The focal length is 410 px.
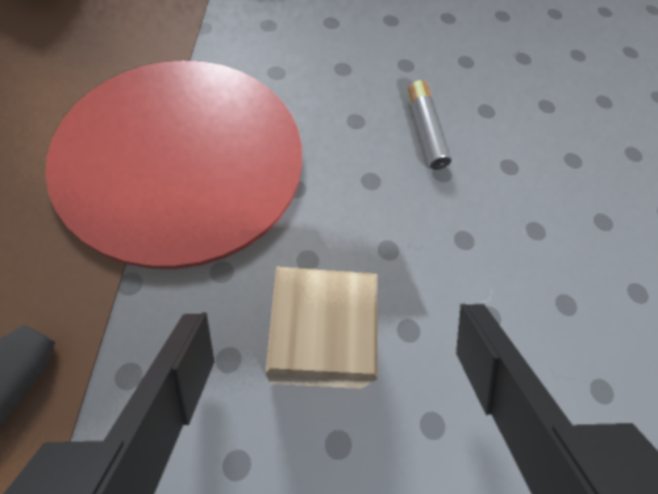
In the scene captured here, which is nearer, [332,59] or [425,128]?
[425,128]

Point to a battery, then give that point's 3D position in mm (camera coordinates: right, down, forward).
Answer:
(429, 125), at (45, -54, 183)

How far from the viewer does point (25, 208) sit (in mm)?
160

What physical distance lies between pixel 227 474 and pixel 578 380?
12.9 cm

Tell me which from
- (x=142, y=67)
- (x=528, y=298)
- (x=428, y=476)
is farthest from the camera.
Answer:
(x=142, y=67)

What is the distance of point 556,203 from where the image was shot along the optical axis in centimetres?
18.4

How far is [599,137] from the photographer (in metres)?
0.20

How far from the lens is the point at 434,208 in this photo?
178 mm

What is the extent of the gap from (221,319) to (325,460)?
60mm

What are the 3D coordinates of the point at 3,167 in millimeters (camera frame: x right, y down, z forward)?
(-132, -32, 166)

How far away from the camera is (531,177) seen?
0.19 metres

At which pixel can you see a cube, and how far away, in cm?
(323, 328), 12.0 cm

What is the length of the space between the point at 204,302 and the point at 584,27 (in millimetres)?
258

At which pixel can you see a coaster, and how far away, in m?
[174,165], 0.169 m

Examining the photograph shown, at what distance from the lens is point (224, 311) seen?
15.1 cm

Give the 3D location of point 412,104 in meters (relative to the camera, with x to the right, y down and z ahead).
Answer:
(0.039, -0.067, 0.193)

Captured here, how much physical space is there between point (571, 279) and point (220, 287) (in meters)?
0.14

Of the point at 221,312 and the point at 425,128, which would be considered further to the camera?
the point at 425,128

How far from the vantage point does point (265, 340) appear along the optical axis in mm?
148

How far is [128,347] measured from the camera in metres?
0.14
